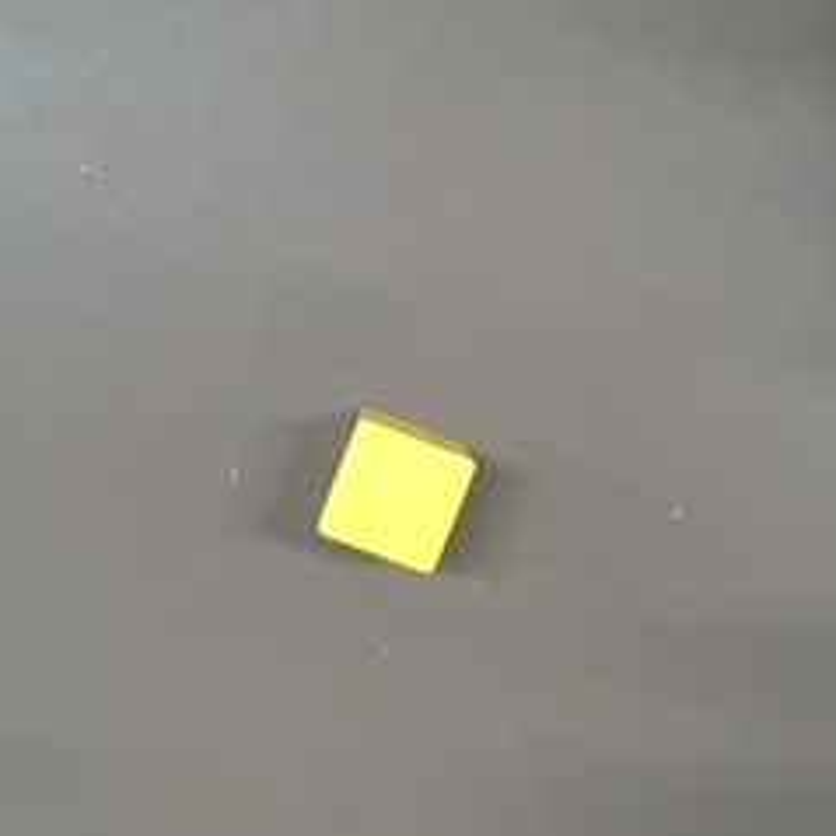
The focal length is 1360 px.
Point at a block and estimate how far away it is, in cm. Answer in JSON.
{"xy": [400, 491], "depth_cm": 54.0}
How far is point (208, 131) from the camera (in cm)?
57.0
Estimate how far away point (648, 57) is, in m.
0.562
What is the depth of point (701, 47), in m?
0.561
